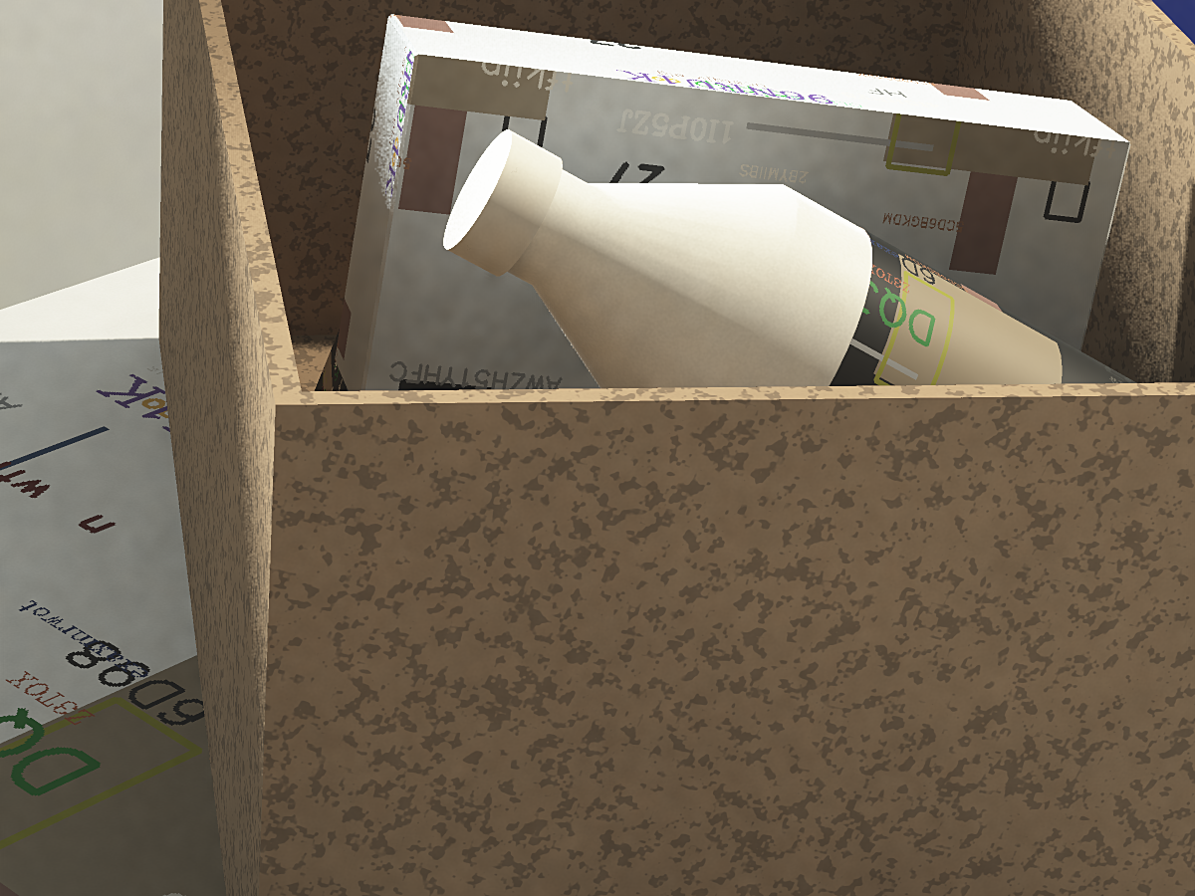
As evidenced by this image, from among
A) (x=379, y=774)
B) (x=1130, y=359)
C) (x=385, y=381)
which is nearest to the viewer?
(x=379, y=774)

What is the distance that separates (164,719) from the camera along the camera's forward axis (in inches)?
31.31

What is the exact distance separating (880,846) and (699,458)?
0.108 m

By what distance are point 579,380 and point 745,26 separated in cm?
25.1

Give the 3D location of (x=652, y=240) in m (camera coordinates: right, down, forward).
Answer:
(0.012, -0.046, 0.674)

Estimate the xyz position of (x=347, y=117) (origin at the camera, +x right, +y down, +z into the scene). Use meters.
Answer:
(-0.079, -0.104, 0.963)

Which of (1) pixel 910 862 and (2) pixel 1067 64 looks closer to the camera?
(1) pixel 910 862

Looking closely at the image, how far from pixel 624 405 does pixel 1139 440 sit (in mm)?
108

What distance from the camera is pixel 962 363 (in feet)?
2.244

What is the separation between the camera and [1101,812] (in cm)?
66.8

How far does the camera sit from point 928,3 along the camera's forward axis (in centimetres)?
98.0

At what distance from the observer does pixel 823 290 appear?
673 millimetres

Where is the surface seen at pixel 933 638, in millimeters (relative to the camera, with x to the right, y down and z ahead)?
(70, 40, 638)

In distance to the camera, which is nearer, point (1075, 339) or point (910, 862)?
point (910, 862)

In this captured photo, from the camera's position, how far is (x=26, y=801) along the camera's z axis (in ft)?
2.486

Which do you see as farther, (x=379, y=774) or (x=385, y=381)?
(x=385, y=381)

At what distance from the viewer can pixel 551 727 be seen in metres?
0.632

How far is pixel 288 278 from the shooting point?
0.985 metres

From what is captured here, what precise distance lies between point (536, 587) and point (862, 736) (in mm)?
82

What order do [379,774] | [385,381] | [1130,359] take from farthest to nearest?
[1130,359] > [385,381] > [379,774]

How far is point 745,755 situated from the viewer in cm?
64.4

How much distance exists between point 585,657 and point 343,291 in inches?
15.19

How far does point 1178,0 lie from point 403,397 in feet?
2.345
